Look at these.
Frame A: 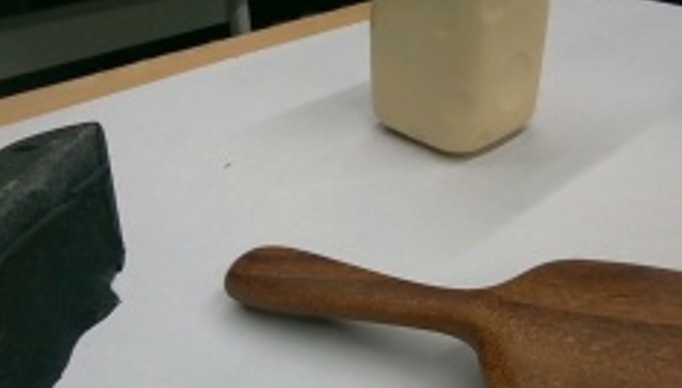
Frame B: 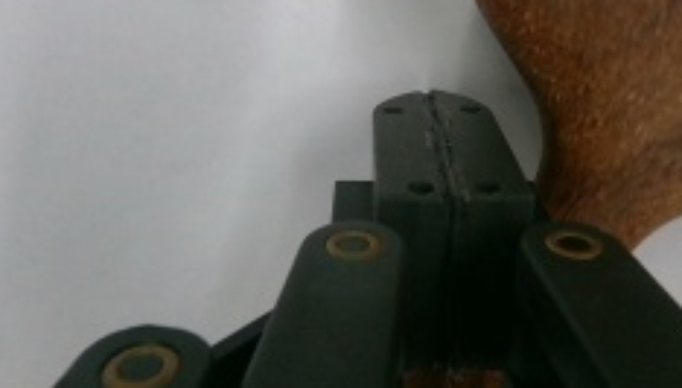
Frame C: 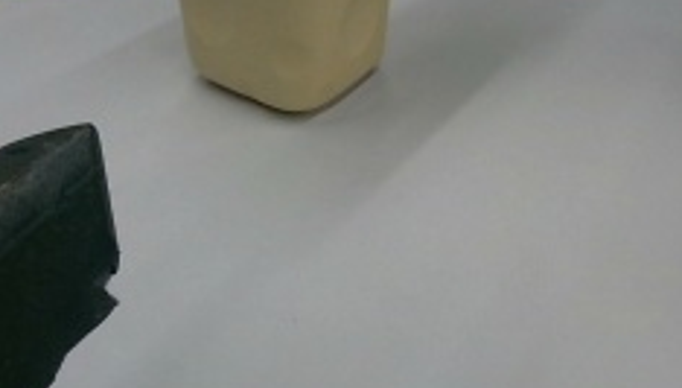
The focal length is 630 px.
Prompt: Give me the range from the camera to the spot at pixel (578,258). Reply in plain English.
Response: The camera is 9.6 inches from the spot at pixel (578,258).

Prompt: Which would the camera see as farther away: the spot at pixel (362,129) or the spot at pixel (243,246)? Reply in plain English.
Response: That's the spot at pixel (362,129).

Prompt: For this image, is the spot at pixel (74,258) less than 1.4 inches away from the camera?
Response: No.

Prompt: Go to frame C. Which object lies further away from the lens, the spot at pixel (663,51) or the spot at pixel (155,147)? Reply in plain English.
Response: The spot at pixel (663,51) is the more distant one.

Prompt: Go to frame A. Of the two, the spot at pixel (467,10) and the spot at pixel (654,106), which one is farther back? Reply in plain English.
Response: It would be the spot at pixel (654,106).

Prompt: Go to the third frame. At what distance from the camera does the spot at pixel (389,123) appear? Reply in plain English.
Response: Estimated at 12.0 inches.

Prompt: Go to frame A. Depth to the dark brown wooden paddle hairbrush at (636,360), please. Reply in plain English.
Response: Somewhere near 7.1 inches.

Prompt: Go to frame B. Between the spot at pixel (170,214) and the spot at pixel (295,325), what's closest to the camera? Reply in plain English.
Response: Closer: the spot at pixel (295,325)

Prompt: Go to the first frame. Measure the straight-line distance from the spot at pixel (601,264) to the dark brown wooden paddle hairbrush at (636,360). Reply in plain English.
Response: Estimated: 1.9 inches.

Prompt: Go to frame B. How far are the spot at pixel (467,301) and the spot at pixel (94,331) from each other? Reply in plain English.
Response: 2.9 inches or so.

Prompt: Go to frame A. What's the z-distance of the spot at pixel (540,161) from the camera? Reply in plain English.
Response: Around 13.9 inches.

